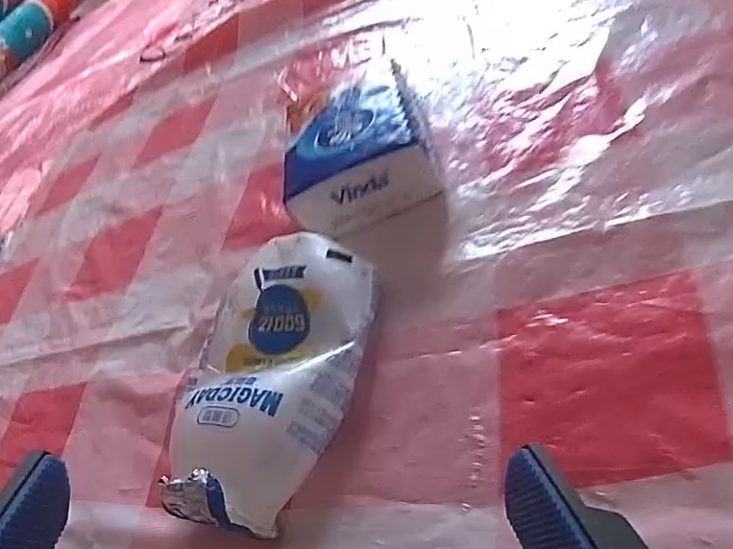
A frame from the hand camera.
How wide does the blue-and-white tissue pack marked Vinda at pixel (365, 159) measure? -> Around 2.1 inches across.
